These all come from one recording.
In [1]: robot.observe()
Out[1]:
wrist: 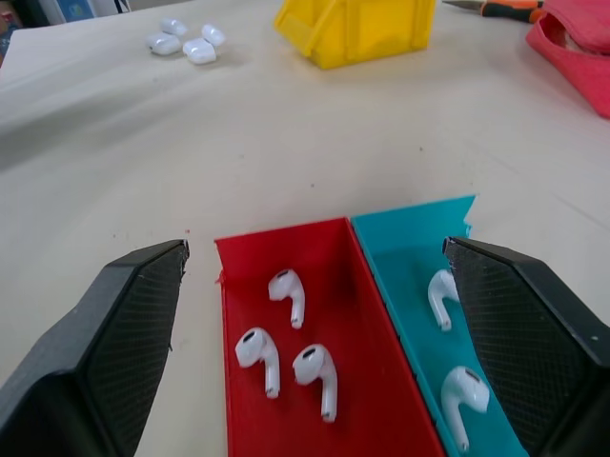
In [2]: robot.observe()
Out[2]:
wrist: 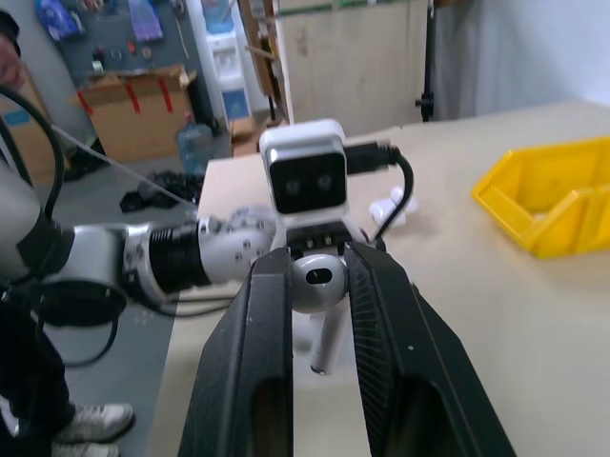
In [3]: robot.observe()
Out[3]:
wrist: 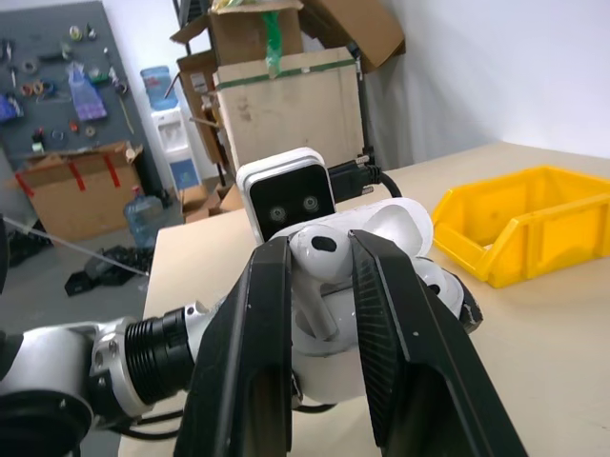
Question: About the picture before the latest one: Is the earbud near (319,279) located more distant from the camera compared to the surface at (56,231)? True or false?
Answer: False.

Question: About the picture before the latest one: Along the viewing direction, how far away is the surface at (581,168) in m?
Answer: 0.431 m.

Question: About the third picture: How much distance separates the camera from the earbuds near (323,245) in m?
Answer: 0.096 m.

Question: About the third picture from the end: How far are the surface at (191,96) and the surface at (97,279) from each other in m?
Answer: 0.365 m.

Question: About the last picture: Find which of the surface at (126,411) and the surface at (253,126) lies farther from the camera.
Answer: The surface at (253,126).

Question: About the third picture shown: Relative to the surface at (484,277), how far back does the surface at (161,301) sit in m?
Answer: 0.098 m.

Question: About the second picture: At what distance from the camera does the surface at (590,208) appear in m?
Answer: 0.312 m.

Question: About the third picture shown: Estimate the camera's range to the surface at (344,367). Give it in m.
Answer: 0.106 m.

